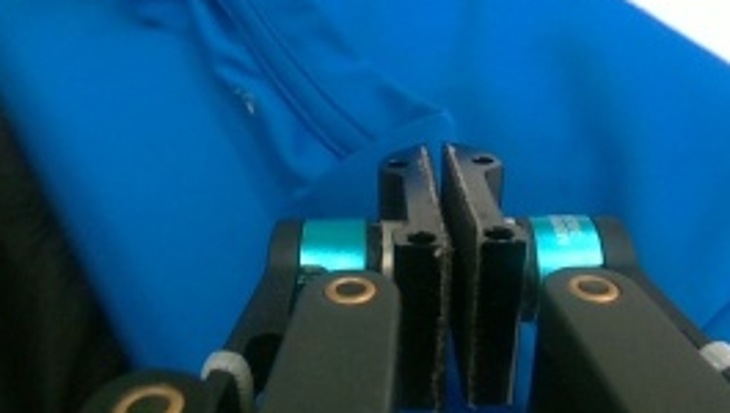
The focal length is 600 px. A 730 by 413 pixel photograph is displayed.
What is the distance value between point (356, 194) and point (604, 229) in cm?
6.7

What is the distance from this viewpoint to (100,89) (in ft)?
0.599

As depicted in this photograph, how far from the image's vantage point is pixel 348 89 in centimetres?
16.0

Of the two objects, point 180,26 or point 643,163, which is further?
point 180,26

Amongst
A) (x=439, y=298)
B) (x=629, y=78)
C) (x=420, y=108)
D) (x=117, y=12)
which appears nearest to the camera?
(x=439, y=298)

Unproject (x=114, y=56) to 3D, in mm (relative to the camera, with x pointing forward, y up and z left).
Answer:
(187, 47, 78)

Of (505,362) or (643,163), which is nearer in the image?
(505,362)

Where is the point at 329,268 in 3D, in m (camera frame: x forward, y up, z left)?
(0.089, -0.009, 0.005)

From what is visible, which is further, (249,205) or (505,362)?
(249,205)

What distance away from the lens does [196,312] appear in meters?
0.150

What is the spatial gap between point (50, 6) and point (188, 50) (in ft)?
0.170

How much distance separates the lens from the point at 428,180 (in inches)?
4.10

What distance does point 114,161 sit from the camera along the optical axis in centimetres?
17.3

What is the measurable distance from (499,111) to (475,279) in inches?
3.78

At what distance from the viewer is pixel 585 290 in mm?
75

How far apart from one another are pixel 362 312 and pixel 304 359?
0.010 m

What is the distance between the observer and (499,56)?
0.179 metres

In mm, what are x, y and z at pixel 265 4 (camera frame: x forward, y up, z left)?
(175, 59, 29)

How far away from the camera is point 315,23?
0.561 feet

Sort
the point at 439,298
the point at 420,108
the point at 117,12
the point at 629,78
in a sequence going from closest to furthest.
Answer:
the point at 439,298 → the point at 420,108 → the point at 629,78 → the point at 117,12

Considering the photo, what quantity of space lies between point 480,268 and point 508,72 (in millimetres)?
107

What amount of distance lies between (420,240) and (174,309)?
8.7 cm

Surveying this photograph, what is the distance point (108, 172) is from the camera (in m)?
0.171
